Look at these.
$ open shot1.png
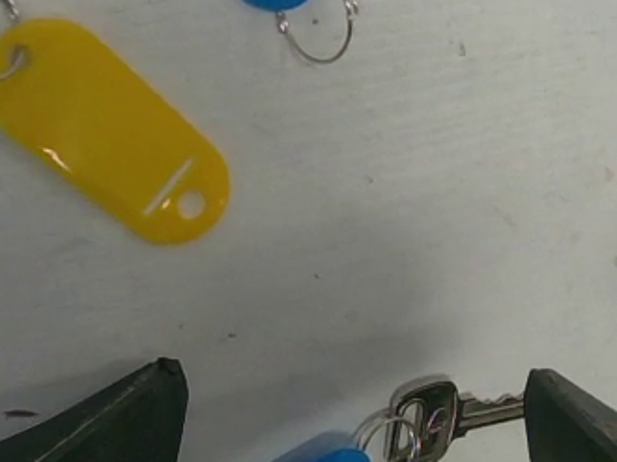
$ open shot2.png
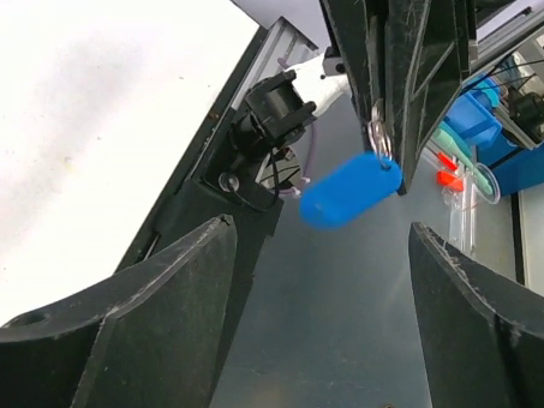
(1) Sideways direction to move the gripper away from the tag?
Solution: left
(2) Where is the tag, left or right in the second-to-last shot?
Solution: left
